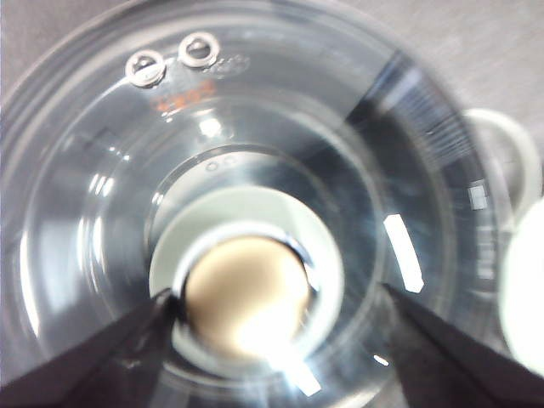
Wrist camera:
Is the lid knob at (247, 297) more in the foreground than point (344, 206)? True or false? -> true
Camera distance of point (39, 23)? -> about 295mm
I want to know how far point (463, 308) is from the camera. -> about 184mm
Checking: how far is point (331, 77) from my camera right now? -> about 187mm
